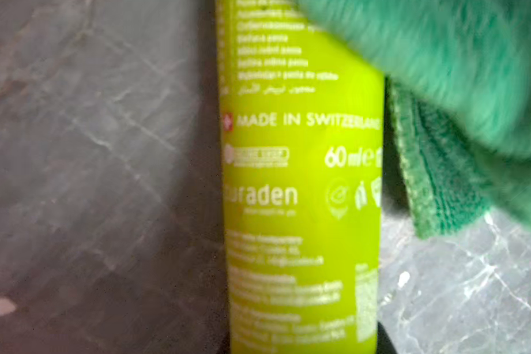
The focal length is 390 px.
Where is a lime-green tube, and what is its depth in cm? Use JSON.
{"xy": [302, 95], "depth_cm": 7.4}
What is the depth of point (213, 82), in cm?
8.9
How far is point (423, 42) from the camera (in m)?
0.07
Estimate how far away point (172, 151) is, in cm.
8.9
